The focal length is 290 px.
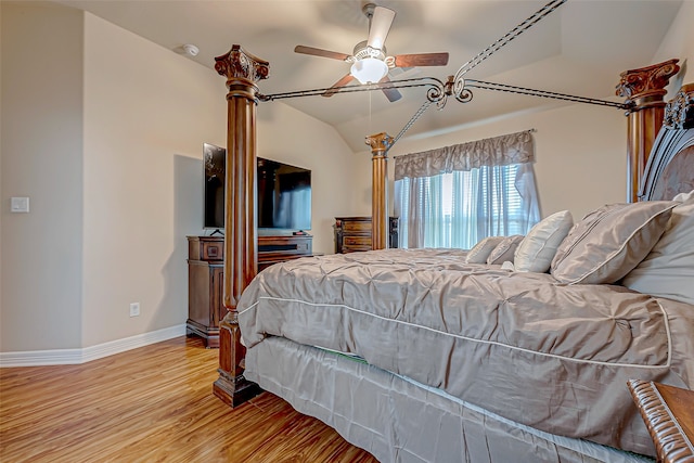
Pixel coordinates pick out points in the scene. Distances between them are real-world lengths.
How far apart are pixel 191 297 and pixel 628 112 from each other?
3.88m

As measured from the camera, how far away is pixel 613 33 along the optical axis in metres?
2.35

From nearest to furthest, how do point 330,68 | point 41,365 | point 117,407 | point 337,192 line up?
point 117,407 → point 41,365 → point 330,68 → point 337,192

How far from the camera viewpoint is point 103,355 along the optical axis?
2.38 m

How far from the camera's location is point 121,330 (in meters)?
2.52

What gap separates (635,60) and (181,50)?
4.11 meters

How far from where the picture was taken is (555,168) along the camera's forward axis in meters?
3.36

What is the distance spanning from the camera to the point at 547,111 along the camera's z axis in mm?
3426

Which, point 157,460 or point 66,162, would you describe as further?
point 66,162

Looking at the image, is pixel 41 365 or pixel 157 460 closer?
pixel 157 460

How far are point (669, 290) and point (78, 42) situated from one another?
379 centimetres

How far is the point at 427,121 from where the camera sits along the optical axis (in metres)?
4.22

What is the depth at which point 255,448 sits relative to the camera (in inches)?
53.4

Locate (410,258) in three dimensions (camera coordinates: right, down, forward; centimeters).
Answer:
(43, 18, 196)

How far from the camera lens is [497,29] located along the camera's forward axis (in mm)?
2512

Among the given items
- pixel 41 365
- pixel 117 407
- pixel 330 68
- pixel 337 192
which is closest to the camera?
pixel 117 407

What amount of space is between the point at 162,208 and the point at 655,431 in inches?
129

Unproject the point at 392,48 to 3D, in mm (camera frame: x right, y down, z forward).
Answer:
(430, -1752, 2793)

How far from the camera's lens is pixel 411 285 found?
1.17m

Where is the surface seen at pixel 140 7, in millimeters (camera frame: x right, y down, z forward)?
(-1613, -1753, 2281)

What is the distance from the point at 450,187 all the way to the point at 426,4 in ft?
7.92

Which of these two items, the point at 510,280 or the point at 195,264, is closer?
the point at 510,280

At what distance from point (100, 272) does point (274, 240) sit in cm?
149
